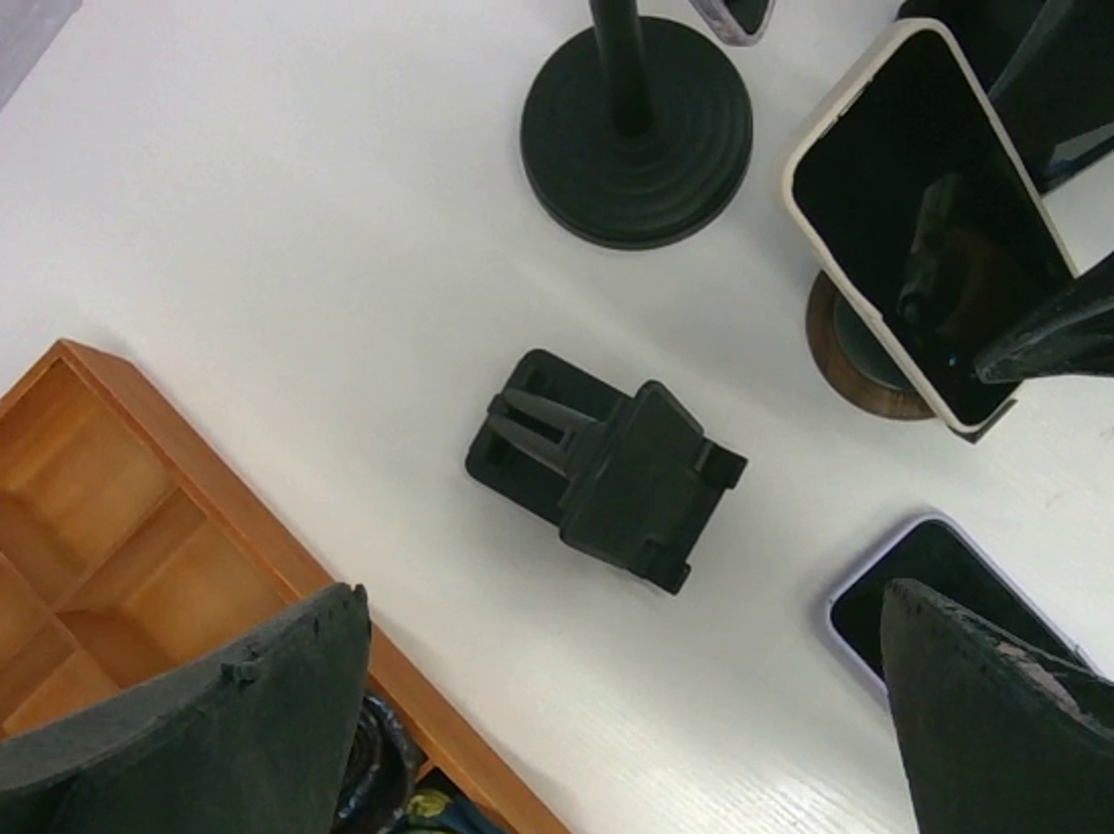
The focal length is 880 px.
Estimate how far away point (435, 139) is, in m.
0.436
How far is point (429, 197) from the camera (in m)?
0.434
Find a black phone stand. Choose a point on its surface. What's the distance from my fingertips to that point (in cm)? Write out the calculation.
Where the fingertips would meet: at (621, 599), depth ≈ 14.9 cm
Black phone stand: at (640, 100), depth ≈ 38.6 cm
Forward = object depth − fingertip depth = 38.6 − 14.9 = 23.7 cm
Right of the fingertips ≈ 0.5 cm
Down from the fingertips ≈ -19.0 cm
Straight-line distance = √(forward² + right² + down²) = √(23.7² + 0.5² + (-19.0)²) = 30.4 cm
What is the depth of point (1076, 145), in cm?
36.4
